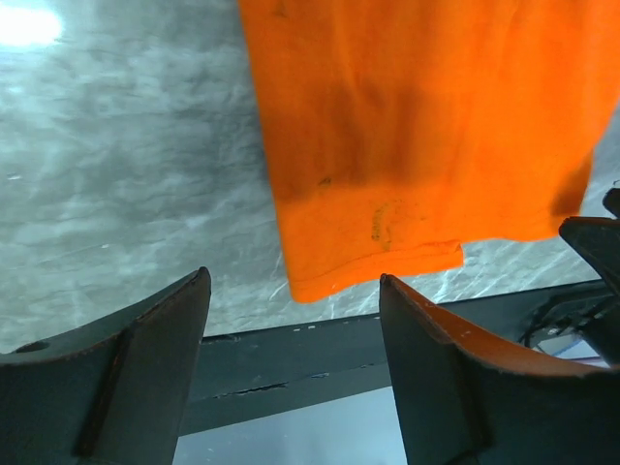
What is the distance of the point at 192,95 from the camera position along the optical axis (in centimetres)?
13.8

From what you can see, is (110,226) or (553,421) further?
(110,226)

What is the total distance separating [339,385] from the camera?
333 millimetres

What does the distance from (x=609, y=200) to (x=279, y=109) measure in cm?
21.8

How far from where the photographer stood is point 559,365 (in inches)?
2.52

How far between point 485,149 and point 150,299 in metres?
0.174

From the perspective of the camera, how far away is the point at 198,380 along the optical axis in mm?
259

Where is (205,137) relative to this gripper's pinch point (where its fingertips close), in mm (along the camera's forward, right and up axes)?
(1, -35, 57)

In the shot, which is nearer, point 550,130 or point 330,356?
point 550,130

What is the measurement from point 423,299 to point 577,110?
15.8 centimetres

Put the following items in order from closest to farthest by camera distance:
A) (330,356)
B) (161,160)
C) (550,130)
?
(161,160) < (550,130) < (330,356)

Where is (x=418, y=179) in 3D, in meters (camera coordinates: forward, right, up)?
(0.191, 0.055, 0.028)

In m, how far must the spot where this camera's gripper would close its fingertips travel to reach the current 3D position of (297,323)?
0.117

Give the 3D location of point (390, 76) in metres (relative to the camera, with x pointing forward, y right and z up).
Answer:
(0.155, 0.034, 0.065)

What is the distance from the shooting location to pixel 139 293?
0.194 metres

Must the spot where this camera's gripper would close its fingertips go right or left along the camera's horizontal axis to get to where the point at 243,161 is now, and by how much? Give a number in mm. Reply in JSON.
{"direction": "left", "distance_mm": 22}

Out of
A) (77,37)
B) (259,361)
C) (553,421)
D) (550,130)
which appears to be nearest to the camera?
(553,421)

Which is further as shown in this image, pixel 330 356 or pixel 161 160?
pixel 330 356

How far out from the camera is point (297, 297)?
0.215 metres

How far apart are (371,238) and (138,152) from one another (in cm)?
12.4

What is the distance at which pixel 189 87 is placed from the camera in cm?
13.6

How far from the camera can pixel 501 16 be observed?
0.493ft

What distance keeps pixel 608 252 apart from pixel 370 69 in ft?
0.522

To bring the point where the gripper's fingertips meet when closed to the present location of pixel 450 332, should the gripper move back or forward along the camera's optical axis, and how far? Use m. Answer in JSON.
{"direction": "back", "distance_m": 0.062}

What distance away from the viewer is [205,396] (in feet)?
0.898

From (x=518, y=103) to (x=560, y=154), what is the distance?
5.2cm

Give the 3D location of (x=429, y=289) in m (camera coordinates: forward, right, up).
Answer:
(0.284, 0.091, -0.041)
